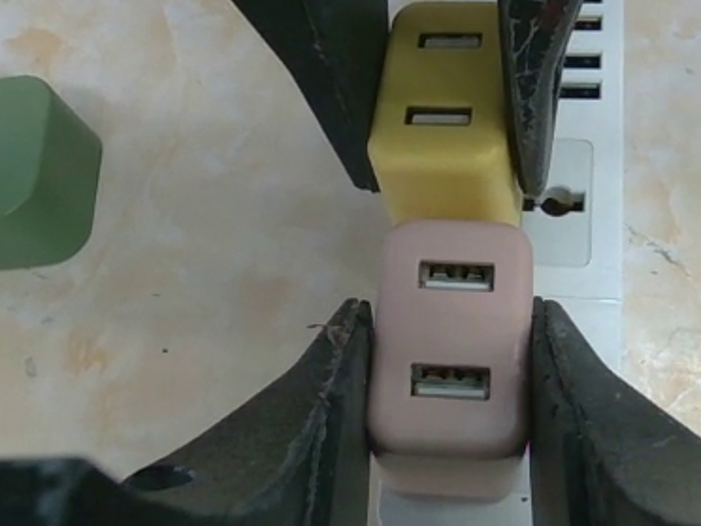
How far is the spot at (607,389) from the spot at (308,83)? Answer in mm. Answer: 71 mm
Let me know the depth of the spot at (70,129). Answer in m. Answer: 0.239 m
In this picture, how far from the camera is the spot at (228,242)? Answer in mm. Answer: 234 mm
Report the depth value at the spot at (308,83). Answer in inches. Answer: 5.4 in
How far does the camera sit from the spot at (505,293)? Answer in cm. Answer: 13.1 cm
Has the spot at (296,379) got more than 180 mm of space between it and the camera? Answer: nope
